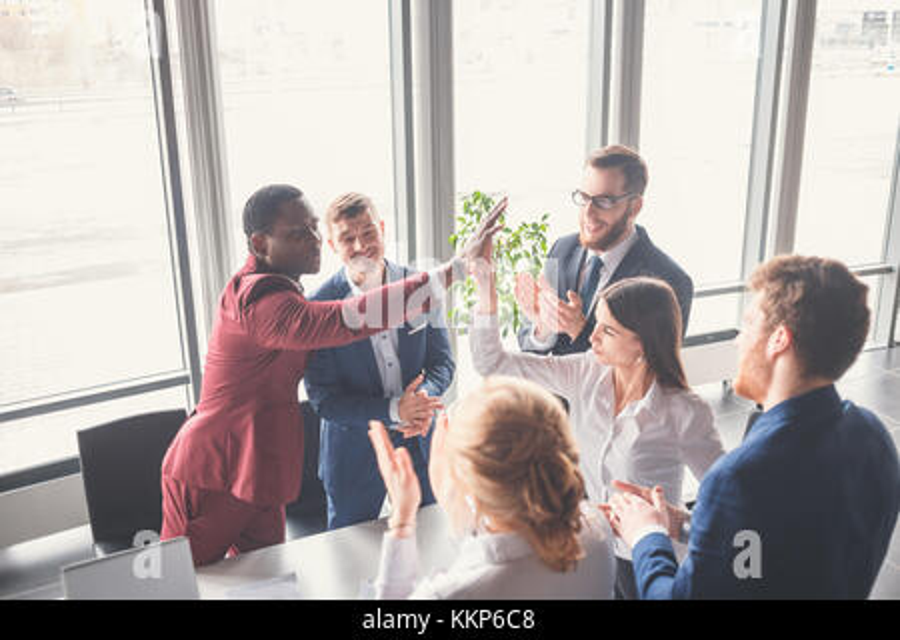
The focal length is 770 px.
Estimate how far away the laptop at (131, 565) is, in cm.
166.8
